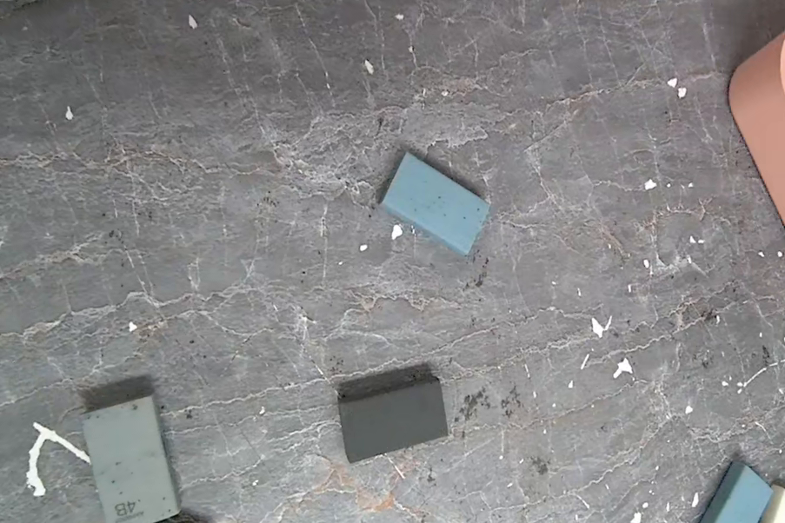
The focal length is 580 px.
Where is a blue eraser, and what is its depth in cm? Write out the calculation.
Position in the image: (435, 214)
Edge pixels: (389, 176), (482, 229)
Span in pixels = √((482 - 389)² + (229 - 176)²) = 107 px
Real span ≈ 4.5 cm
Depth = focal length · real span / span in pixels = 580 · 4.5 / 107 = 24.4 cm
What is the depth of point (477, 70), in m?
0.269
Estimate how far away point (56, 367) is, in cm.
21.7
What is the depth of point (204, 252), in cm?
23.3
